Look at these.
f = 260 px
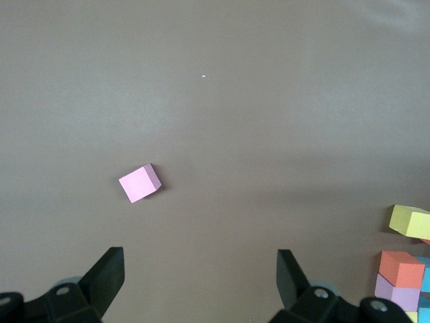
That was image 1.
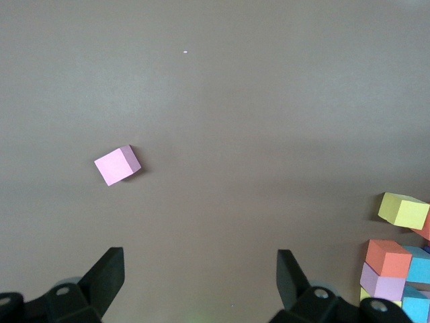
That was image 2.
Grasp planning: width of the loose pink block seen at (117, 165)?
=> 3.2 in
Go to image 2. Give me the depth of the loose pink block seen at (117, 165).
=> 21.0 in
